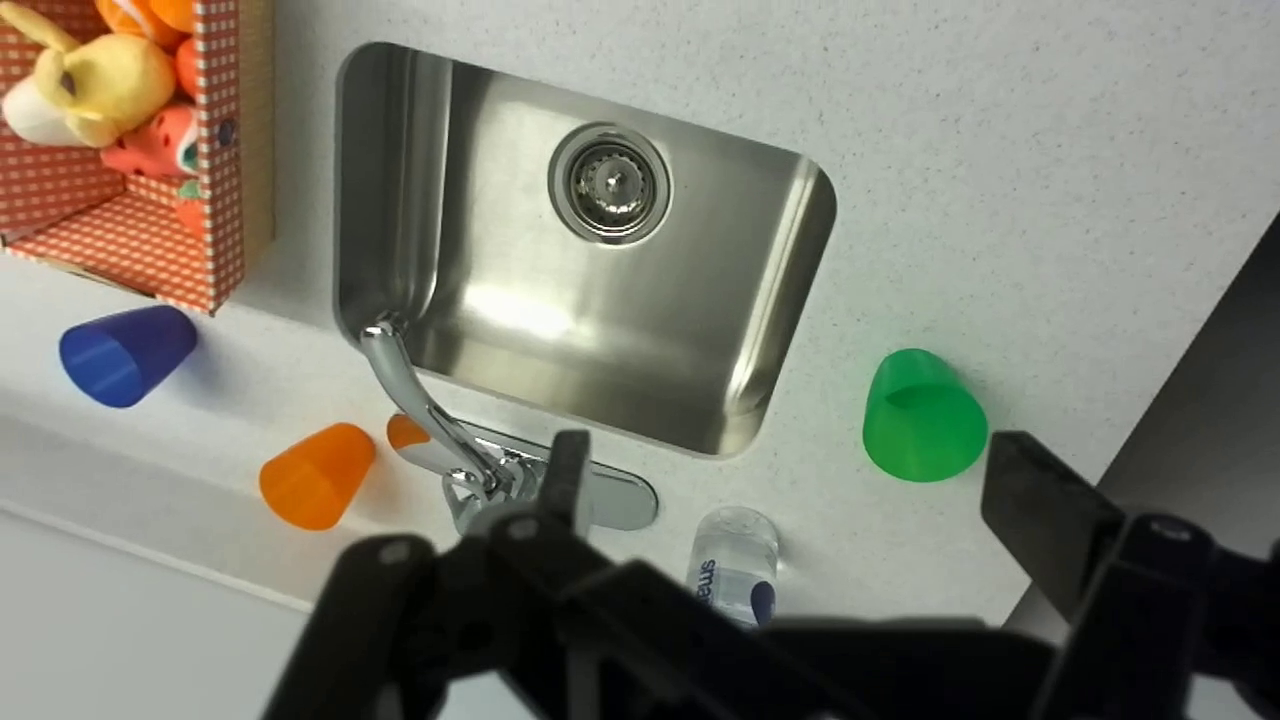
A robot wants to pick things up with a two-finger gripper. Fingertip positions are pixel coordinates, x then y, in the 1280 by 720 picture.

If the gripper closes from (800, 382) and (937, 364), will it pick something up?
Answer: No

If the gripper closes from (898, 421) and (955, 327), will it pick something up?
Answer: No

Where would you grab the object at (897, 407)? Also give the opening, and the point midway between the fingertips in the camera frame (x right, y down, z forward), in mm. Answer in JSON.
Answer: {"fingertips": [[849, 421], [988, 398]], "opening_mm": 90, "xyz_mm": [186, 33, 501]}

